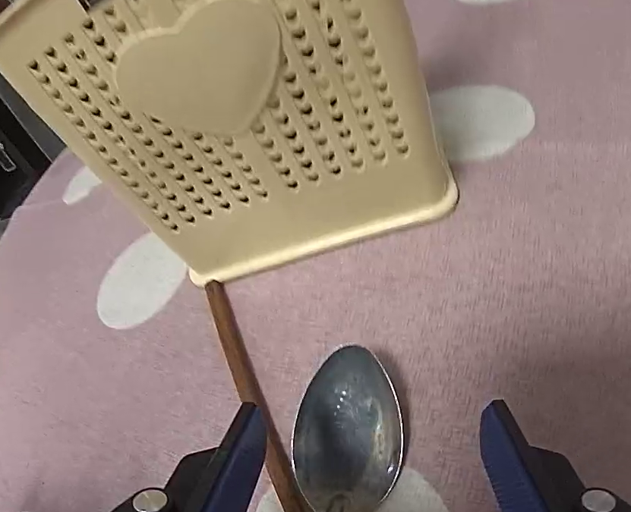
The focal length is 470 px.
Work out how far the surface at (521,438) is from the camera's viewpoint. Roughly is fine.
9 centimetres
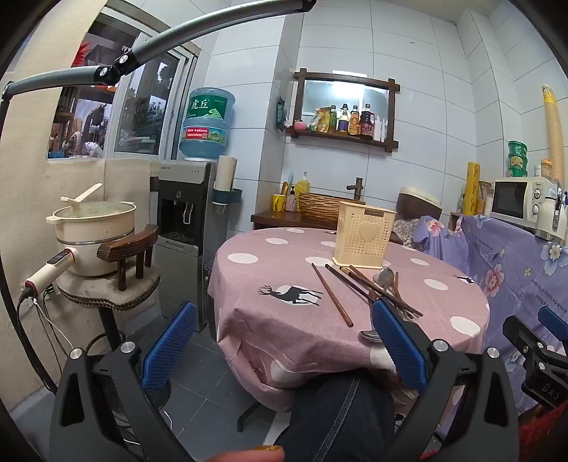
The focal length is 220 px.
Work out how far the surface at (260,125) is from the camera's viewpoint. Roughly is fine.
108 centimetres
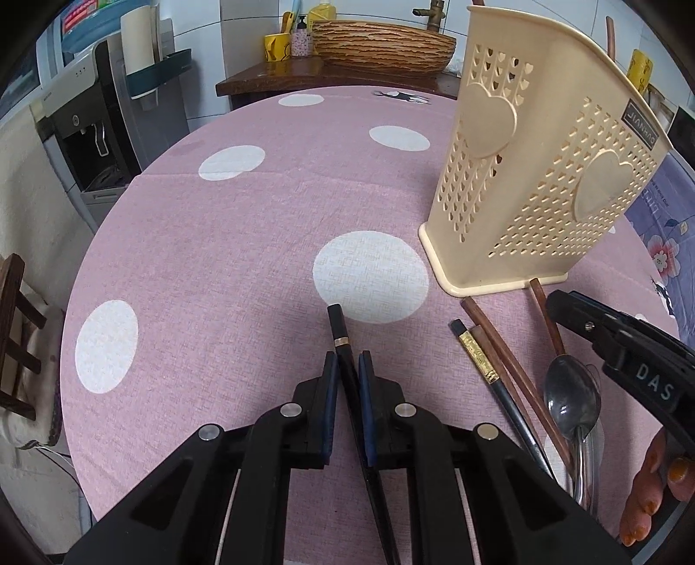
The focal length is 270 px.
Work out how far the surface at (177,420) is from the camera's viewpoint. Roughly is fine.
10 centimetres
